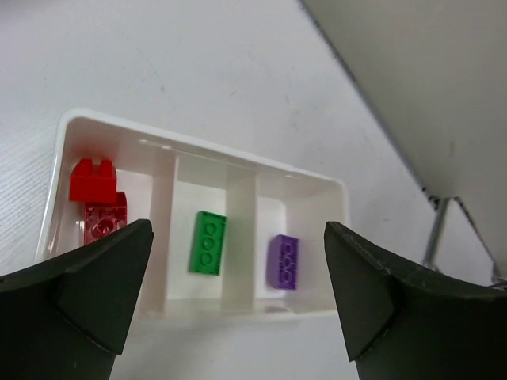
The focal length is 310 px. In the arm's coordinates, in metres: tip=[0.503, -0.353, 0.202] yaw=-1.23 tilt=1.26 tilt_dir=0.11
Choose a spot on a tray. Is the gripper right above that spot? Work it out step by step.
Tray: at (198, 146)
Going straight down, the gripper lands at: (131, 257)
Error right in the image ≈ 0.019 m
Error up in the image ≈ 0.083 m
Image right, in the arm's axes = (cos(yaw), sin(yaw)) = (cos(-1.23), sin(-1.23)) = (0.334, -0.942)
Image up, in the arm's axes = (-sin(yaw), cos(yaw)) = (0.942, 0.334)
Move = error right × image right + error up × image up = 0.019 × (0.334, -0.942) + 0.083 × (0.942, 0.334) = (0.085, 0.010) m
Target = tip + move = (0.503, -0.353) + (0.085, 0.010) = (0.588, -0.343) m
Distance to move = √(0.085² + 0.010²) = 0.086 m
Lined up (within 0.02 m)? 0.086 ≥ 0.02, so no
